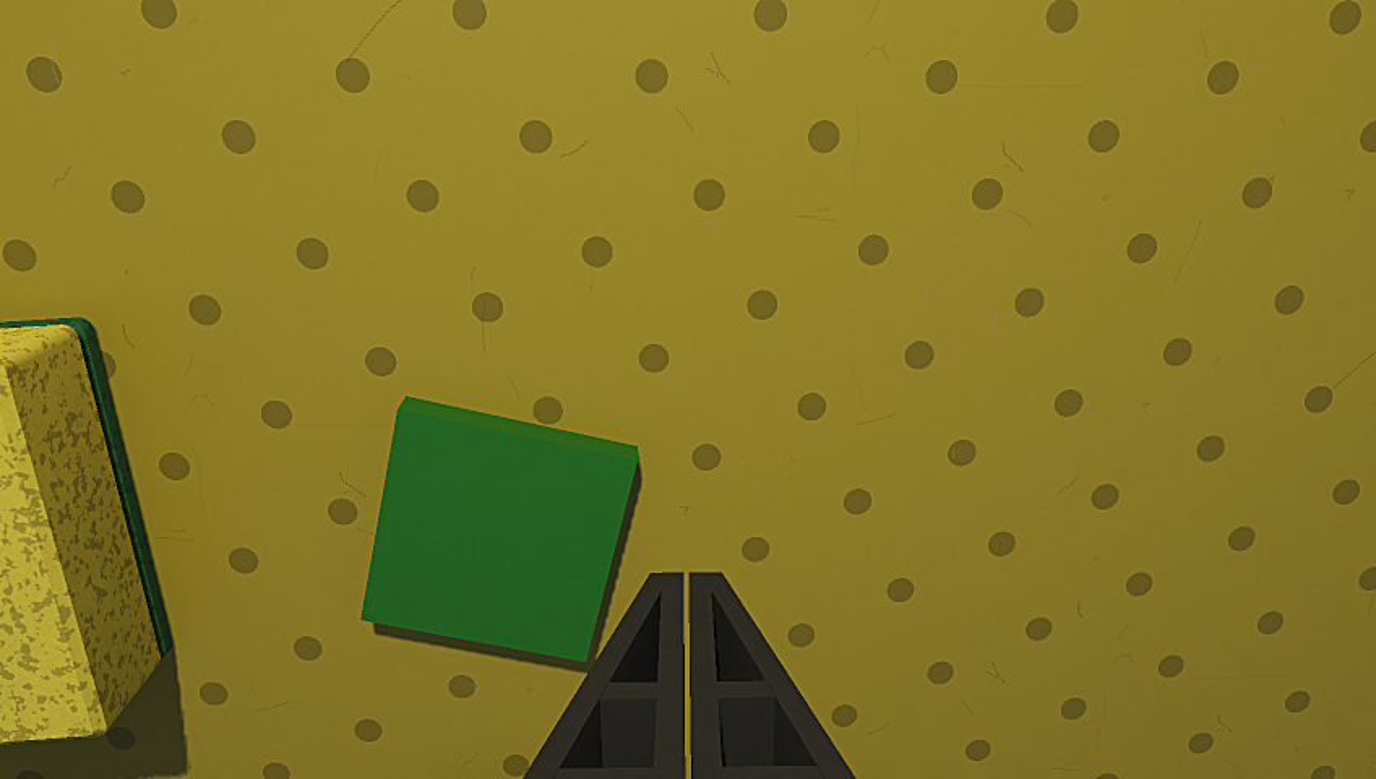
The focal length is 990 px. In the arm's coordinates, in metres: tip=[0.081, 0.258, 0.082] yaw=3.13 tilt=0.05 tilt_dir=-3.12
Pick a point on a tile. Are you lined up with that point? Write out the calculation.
Tile: at (497, 529)
Going straight down, the gripper lands at: (662, 374)
Offset right in the image ≈ -0.042 m
Offset up in the image ≈ -0.036 m
Image right, in the arm's axes = (cos(yaw), sin(yaw)) = (cos(3.13), sin(3.13)) = (-1.000, 0.012)
Image up, in the arm's axes = (-sin(yaw), cos(yaw)) = (-0.012, -1.000)
Move = offset right · image right + offset up · image up = -0.042 · (-1.000, 0.012) + (-0.036) · (-0.012, -1.000) = (0.042, 0.035) m
Goal = tip + move = (0.081, 0.258) + (0.042, 0.035) = (0.123, 0.293) m
Length of the move = √(0.042² + 0.035²) = 0.055 m
Lined up (within 0.02 m)? 0.055 ≥ 0.02, so no
